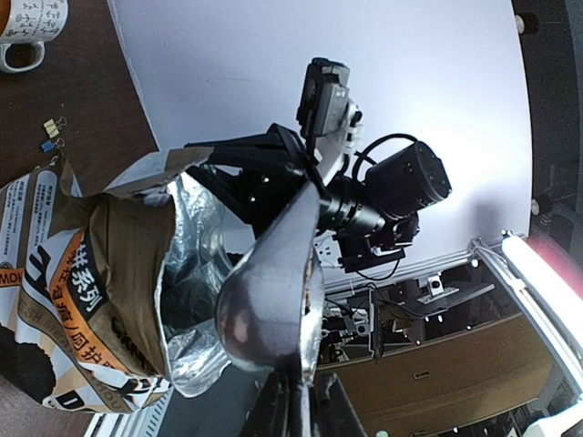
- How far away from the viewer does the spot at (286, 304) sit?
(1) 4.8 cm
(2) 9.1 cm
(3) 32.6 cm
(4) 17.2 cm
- (2)
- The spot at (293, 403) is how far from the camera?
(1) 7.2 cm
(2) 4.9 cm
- (1)
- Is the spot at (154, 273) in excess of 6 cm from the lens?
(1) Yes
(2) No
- (1)
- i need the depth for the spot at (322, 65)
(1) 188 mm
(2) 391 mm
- (1)
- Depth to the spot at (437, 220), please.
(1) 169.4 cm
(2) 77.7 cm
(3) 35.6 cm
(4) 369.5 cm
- (2)
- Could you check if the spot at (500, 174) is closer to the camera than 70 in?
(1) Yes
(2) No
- (1)
